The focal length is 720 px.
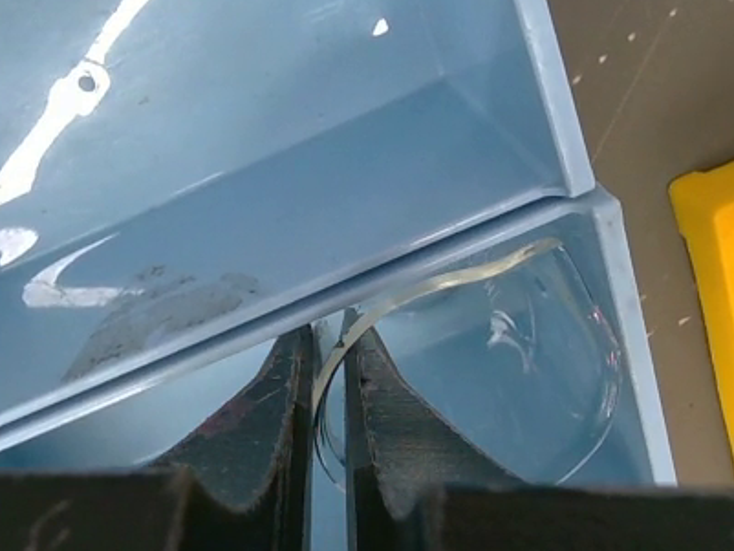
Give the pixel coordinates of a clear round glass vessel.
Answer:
(537,345)

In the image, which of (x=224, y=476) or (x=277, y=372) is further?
(x=277, y=372)

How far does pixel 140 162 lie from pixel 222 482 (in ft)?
0.400

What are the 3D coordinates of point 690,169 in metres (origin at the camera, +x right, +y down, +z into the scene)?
(0.091, -0.030, 0.201)

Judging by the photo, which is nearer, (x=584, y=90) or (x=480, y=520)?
(x=480, y=520)

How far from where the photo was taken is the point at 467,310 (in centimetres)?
20.3

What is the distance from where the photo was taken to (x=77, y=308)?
151 millimetres

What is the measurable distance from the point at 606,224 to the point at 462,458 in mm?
50

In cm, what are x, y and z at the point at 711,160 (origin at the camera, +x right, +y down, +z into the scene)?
(9.7, -3.2, 20.0)

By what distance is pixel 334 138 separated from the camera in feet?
0.570

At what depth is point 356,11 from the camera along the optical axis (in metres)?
0.166

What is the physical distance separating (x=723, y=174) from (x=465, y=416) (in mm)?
98

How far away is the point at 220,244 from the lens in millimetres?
150

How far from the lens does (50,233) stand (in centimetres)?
18.1

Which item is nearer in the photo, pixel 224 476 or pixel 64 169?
pixel 224 476

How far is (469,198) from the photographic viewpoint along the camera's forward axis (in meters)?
0.126

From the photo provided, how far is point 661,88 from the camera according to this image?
0.188 m

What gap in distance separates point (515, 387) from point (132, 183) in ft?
0.361
